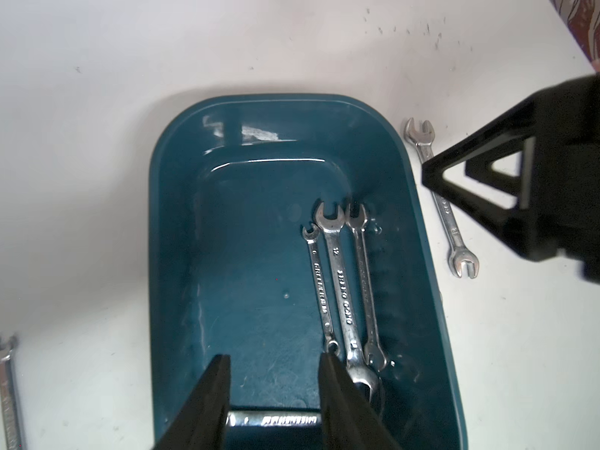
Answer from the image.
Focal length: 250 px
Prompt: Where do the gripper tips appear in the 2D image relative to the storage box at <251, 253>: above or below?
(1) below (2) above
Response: 1

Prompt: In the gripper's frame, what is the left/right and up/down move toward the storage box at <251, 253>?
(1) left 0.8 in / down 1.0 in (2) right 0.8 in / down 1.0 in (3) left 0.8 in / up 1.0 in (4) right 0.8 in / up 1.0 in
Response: 1

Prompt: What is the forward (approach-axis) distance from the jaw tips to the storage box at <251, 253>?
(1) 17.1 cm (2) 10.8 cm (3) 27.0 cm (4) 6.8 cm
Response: 2

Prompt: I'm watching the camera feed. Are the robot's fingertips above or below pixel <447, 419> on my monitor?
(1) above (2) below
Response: 1

